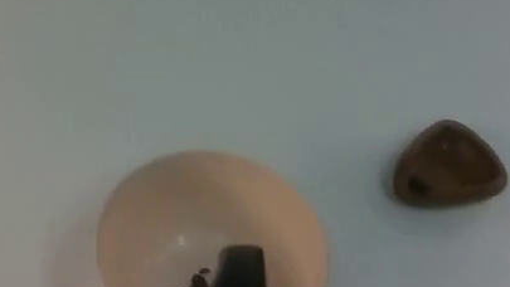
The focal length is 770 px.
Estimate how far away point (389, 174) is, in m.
0.627
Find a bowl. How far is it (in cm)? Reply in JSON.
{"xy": [187, 204], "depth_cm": 53.7}
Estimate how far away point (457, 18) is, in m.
0.783
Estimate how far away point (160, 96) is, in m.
0.648
